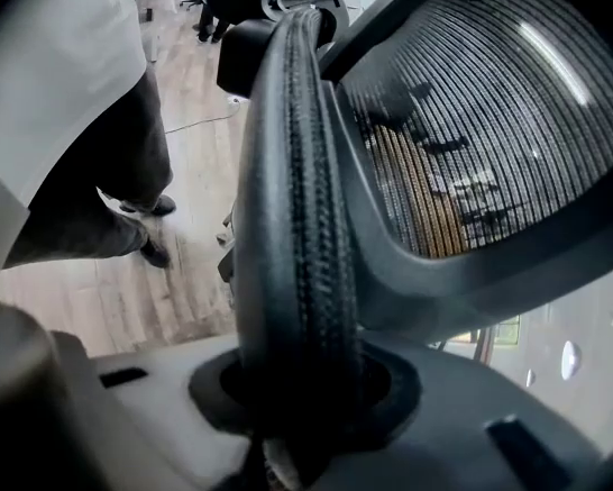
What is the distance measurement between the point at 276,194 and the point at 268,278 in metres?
0.031

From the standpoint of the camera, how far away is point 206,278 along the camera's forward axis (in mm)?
899

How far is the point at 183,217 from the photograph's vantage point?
0.885m

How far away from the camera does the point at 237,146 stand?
44.70 inches

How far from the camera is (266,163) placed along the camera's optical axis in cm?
6.1

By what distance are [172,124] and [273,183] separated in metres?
1.550

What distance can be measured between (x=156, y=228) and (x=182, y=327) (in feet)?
1.887

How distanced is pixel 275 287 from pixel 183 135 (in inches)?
57.99

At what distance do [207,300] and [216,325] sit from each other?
6.02 inches

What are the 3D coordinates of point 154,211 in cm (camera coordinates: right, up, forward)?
(-87.6, 18.9, 78.2)

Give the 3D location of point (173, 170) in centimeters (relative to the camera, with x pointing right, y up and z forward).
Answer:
(-86.2, 48.1, 88.4)

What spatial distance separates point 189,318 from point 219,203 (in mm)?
711

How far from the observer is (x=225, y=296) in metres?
0.934

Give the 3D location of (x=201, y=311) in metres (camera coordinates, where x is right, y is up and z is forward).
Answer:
(-0.595, -0.377, 0.848)

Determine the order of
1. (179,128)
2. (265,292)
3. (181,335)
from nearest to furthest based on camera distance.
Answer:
(265,292) → (181,335) → (179,128)

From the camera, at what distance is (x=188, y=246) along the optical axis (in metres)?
0.875

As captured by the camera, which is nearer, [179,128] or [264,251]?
[264,251]

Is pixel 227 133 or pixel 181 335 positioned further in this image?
pixel 227 133

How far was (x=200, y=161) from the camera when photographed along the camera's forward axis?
3.226 ft

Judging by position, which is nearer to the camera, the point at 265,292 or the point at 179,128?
the point at 265,292

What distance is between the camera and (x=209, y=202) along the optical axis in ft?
3.210

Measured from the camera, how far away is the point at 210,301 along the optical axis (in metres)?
0.885

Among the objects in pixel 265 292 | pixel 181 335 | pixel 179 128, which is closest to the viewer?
pixel 265 292
